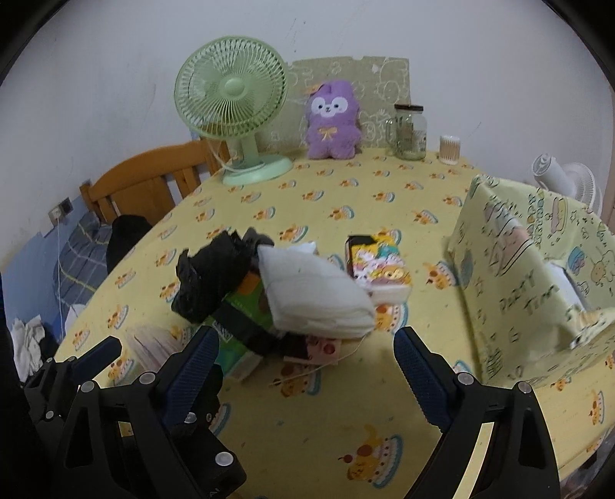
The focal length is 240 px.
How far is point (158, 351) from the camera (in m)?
0.151
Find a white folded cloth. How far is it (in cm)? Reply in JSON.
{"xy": [315, 296], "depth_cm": 14.7}
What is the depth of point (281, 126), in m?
0.603
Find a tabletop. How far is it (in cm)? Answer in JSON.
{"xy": [327, 422], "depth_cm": 12.7}
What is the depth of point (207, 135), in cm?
37.2
